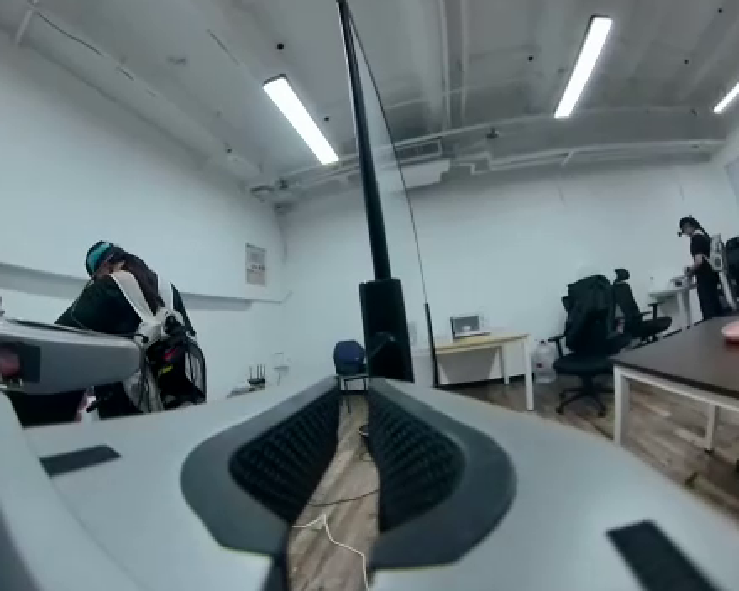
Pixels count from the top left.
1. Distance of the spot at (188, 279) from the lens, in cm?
220 cm
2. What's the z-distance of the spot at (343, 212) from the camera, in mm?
3603 mm
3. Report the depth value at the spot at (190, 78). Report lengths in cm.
143 cm
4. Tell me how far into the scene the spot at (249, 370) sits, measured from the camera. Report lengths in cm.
303 cm
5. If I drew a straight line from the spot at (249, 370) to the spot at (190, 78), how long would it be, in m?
3.30 m
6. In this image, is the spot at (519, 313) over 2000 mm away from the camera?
Yes
